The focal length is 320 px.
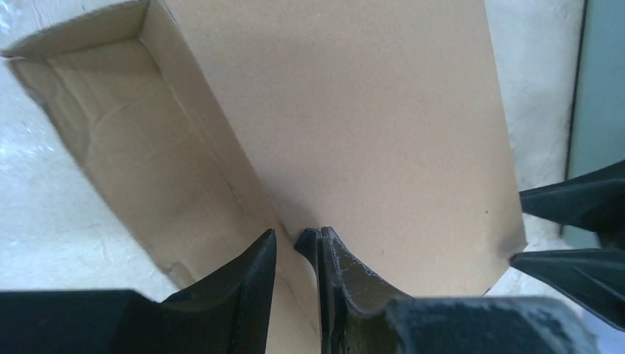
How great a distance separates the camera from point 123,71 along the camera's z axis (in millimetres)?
148

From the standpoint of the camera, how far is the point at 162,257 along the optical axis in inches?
6.65

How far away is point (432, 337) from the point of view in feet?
0.102

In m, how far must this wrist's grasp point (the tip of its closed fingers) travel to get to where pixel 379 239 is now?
0.052

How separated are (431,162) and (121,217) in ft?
0.567

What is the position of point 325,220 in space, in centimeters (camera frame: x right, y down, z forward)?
(0.4, 2.0, 15.5)

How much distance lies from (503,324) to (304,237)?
119mm

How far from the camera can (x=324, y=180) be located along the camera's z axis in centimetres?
15.2

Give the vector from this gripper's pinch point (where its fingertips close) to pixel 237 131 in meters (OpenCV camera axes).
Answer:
(-0.024, -0.043, -0.022)

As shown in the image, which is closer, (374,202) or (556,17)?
(374,202)

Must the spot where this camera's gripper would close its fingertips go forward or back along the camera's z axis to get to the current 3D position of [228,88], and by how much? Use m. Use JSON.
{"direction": "back", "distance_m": 0.026}

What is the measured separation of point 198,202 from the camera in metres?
0.175

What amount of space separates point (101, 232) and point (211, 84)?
102mm

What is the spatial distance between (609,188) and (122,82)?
0.328 meters

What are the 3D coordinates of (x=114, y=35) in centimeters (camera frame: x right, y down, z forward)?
(-8.9, -6.3, 13.7)

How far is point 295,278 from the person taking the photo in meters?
0.180

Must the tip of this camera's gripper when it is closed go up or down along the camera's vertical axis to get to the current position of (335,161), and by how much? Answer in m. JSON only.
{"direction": "up", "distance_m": 0.033}

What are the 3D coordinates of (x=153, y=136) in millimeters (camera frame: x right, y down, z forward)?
(-83, -22, 159)

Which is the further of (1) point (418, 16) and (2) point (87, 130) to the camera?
(1) point (418, 16)

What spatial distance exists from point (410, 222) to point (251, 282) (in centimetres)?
12.5

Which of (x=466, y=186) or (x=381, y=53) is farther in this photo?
(x=466, y=186)

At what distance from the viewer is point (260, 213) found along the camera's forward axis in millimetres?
162

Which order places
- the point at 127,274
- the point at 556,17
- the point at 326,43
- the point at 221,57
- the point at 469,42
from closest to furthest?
the point at 221,57, the point at 326,43, the point at 127,274, the point at 469,42, the point at 556,17

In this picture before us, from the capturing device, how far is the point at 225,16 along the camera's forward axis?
0.385ft

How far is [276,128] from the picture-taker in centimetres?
13.5

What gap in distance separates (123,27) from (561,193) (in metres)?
0.310

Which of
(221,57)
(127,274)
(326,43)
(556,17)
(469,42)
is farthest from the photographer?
(556,17)
